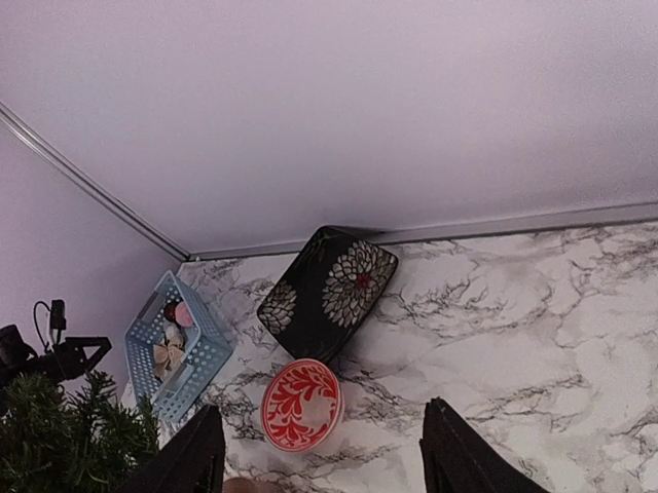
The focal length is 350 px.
What depth does the camera see point <460, 178> at?
Answer: About 40 cm.
Which is at a greater distance from the camera, point <454, 15> or point <536, 113>?
Answer: Point <536, 113>.
Taking depth into account, what's the distance between point <460, 178> and point <387, 478>?
Answer: About 36 cm.
What's the camera depth reading for point <387, 478>?
Answer: About 32 cm.
